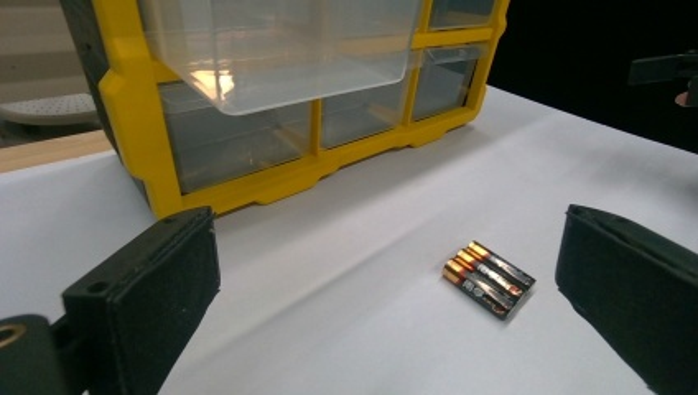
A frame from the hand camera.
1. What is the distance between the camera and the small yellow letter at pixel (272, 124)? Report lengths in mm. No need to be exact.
This photo doesn't show any small yellow letter.
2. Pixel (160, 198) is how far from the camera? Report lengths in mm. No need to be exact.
231mm.
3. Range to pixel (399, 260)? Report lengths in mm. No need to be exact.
About 258mm from the camera.
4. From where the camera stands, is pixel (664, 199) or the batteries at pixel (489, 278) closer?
The batteries at pixel (489, 278) are closest.
